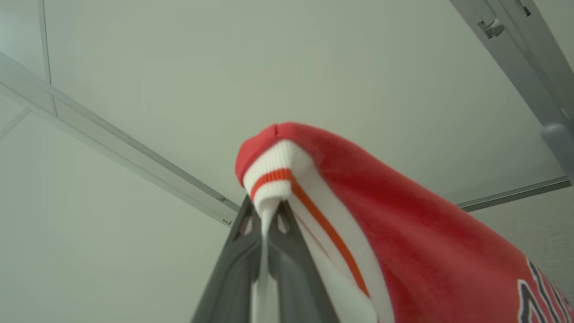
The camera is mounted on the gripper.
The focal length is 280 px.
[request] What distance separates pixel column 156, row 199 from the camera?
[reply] Estimated at 0.91 m.
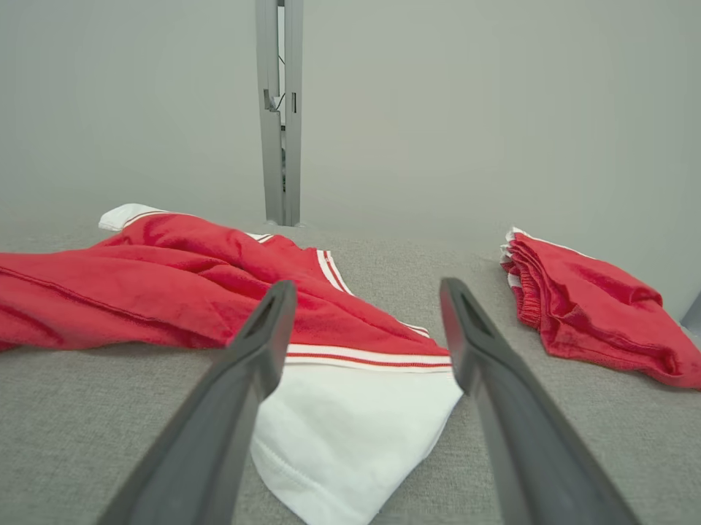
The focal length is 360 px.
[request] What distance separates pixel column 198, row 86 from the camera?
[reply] Estimated at 0.67 m.
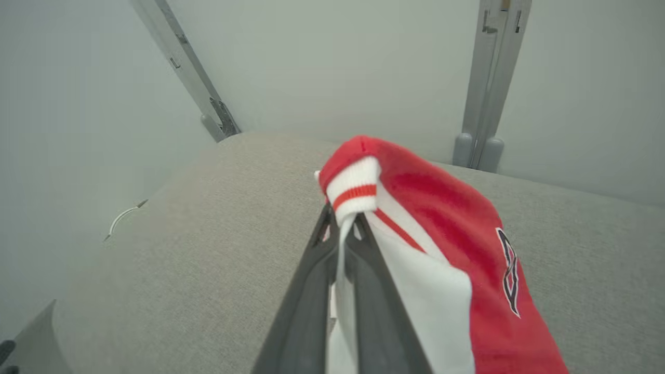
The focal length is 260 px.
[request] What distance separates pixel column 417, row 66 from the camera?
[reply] Estimated at 0.58 m.
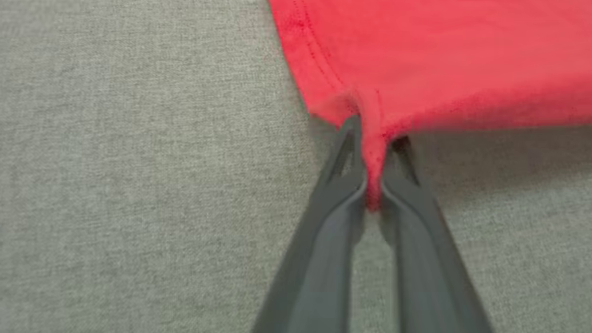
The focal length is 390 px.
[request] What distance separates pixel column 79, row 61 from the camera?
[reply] Estimated at 0.18 m.
